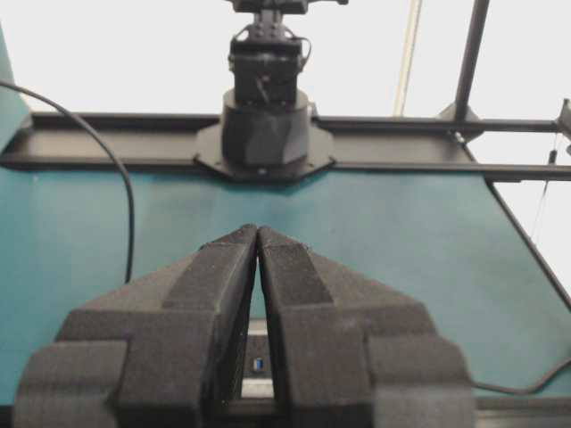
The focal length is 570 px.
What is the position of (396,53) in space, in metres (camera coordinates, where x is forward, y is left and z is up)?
(1.235, -0.265, 0.341)

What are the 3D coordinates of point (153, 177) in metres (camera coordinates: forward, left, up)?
(0.774, 0.165, 0.044)

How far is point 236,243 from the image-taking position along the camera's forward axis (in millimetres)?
107

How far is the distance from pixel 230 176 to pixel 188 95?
22.13 inches

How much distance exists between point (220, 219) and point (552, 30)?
2.917 feet

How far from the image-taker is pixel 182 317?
0.221 ft

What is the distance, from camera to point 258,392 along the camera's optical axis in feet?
1.357

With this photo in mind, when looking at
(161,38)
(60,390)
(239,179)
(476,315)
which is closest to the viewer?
(60,390)

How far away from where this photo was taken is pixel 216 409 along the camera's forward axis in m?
0.067

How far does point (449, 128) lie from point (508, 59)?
1.012ft

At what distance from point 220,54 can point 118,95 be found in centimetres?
25.3

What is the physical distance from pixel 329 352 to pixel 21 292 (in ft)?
1.866

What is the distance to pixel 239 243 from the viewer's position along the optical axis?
0.351 feet

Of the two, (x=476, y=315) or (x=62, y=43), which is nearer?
(x=476, y=315)

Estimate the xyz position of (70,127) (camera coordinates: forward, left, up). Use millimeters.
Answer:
(909, 327, 132)

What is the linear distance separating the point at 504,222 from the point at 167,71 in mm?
801

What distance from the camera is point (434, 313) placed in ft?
1.782

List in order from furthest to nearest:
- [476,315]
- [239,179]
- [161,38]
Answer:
1. [161,38]
2. [239,179]
3. [476,315]

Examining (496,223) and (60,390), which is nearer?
(60,390)

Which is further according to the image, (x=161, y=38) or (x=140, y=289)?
(x=161, y=38)

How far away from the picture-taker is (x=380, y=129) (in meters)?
0.935

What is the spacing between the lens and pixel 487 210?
0.715 m

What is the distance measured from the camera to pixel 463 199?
741mm
